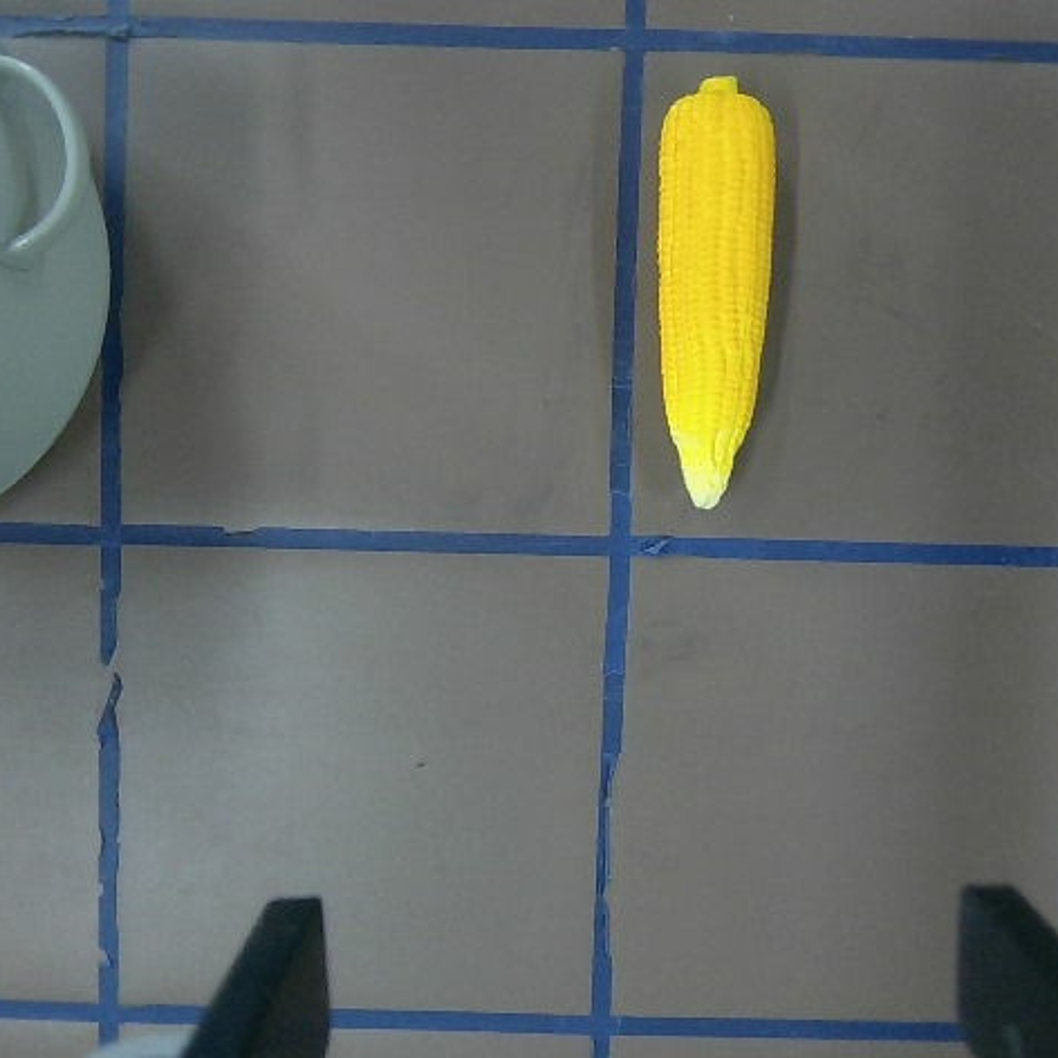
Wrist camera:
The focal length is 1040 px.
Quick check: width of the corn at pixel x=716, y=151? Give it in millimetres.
47 millimetres
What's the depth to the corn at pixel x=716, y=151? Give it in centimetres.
44.7 centimetres
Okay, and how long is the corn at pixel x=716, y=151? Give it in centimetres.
19.0 centimetres
